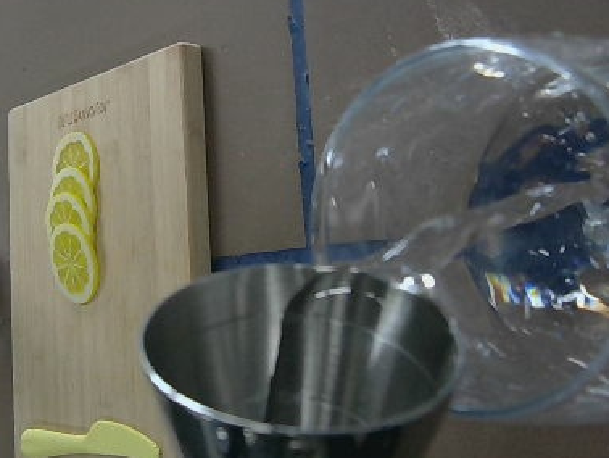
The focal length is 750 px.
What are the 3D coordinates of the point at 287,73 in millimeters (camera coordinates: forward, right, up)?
(420, -9, 88)

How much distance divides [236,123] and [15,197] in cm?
25.5

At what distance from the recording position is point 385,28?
1.231 feet

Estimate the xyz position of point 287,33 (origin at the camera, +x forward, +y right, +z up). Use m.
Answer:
(0.420, -0.009, 0.111)

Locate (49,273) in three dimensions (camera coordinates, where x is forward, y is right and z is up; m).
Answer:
(0.567, -0.197, -0.035)

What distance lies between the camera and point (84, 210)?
516 millimetres

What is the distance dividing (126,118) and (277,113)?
0.13 meters

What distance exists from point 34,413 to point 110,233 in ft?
0.57

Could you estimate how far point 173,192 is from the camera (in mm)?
465

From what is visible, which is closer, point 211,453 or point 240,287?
point 211,453

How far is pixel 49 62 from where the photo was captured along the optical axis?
600mm

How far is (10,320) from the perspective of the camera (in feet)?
2.05

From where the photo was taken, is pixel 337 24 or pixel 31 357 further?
pixel 31 357

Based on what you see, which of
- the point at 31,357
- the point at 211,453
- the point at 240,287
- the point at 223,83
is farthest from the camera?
the point at 31,357

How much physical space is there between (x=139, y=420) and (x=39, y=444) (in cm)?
12.4

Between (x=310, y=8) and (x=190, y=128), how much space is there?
0.354 feet

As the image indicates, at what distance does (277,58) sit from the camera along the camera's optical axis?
0.42 meters

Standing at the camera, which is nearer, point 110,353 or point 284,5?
point 284,5

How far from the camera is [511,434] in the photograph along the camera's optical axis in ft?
1.10

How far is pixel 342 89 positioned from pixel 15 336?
36.7cm

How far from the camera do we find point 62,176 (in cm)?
53.5

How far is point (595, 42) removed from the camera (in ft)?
1.01

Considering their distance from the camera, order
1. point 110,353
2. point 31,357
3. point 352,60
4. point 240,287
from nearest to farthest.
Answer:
1. point 240,287
2. point 352,60
3. point 110,353
4. point 31,357
